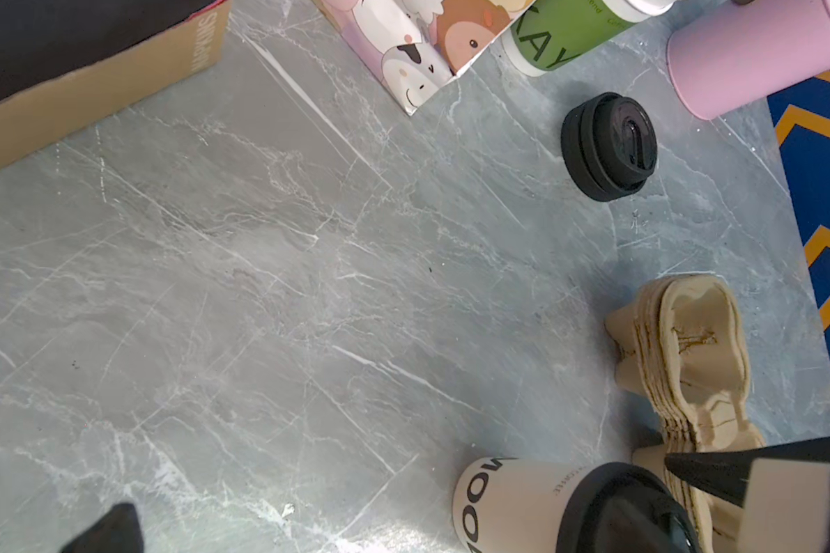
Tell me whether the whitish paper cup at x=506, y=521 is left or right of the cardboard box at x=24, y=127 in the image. right
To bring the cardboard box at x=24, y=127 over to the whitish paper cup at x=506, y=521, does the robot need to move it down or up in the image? down
